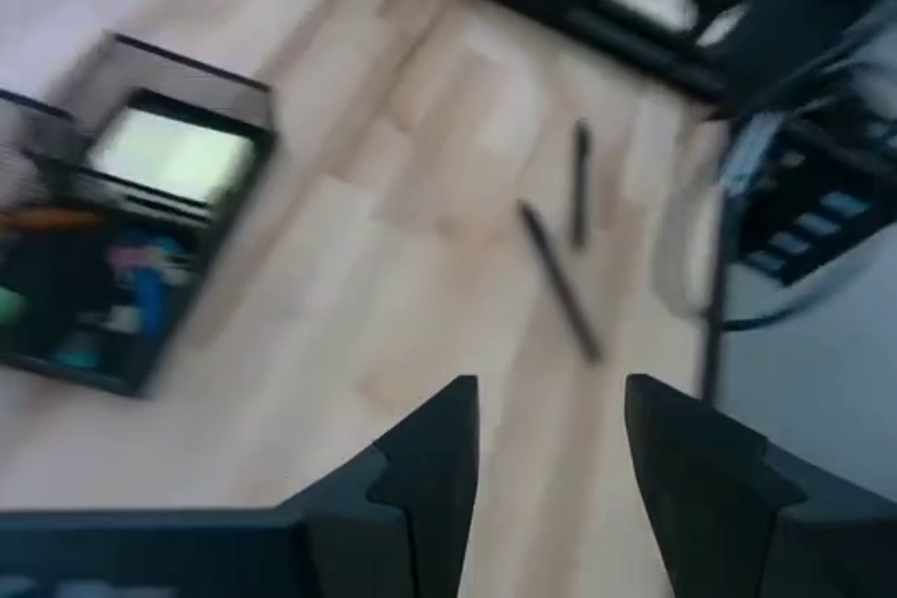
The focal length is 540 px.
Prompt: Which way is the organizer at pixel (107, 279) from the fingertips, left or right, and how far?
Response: Approximately 24.5 centimetres to the left.

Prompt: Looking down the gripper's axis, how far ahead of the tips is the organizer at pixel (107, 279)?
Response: Close to 20.2 centimetres.

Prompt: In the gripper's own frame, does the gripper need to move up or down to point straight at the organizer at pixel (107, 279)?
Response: The gripper should go down.

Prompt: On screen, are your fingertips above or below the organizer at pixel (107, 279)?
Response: The fingertips appear below the organizer at pixel (107, 279) in the picture.

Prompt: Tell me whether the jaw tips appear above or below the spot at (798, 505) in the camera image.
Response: In the camera image, the jaw tips are above the spot at (798, 505).

